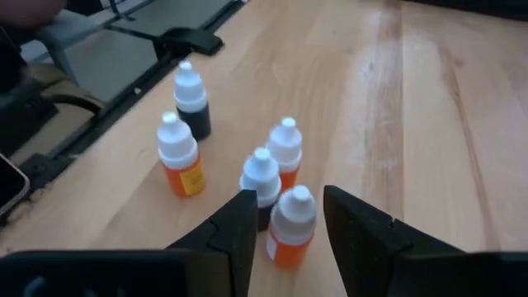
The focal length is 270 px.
Question: If you number the objects in this photo along a horizontal line so that the small orange bottle at pixel (292, 222) gets a larger number than the white cap at pixel (190, 90), do you start counting from the left or right?
Answer: Left

Question: If a vertical line is drawn on the image halfway between the small orange bottle at pixel (292, 222) and the white cap at pixel (190, 90), is the small orange bottle at pixel (292, 222) to its left or right?
Answer: Right

